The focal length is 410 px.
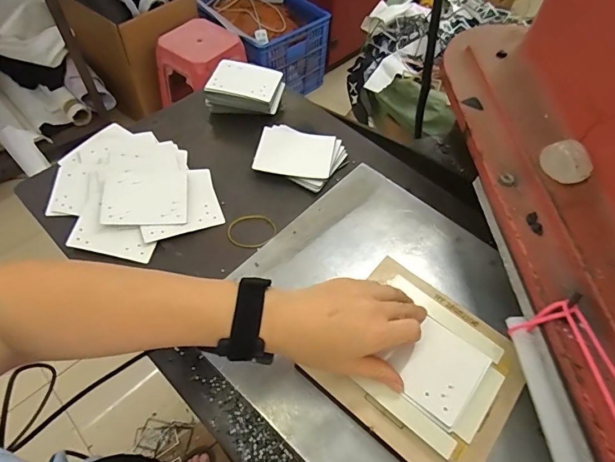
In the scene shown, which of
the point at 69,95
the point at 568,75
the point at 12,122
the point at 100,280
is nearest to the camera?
the point at 100,280

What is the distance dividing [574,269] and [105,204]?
0.518 meters

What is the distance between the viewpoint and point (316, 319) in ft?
1.089

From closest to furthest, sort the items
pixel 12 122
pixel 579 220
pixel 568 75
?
pixel 579 220
pixel 568 75
pixel 12 122

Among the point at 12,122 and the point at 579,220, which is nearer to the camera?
the point at 579,220

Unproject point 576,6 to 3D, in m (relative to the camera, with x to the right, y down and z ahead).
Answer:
(0.301, -0.251, 0.451)

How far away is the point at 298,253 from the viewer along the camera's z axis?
0.483m

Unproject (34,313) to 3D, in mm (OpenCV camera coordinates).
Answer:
(-194, 59, 294)

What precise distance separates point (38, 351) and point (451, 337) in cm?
35.2

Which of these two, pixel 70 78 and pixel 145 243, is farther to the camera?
pixel 70 78

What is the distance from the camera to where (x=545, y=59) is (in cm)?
48.4

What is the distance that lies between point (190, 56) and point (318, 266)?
149.1cm

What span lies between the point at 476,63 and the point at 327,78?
6.412ft

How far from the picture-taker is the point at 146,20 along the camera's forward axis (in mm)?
1698

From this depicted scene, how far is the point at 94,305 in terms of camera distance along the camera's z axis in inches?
11.95

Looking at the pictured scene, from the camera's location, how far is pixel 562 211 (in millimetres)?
400

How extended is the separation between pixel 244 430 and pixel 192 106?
1.555 feet

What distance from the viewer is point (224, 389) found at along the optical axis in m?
0.421

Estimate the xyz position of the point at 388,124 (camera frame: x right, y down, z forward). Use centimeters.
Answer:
(25.8, -33.8, 129.6)

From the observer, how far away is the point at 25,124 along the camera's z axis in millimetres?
1562

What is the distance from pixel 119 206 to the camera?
517mm

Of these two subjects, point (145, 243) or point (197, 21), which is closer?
point (145, 243)
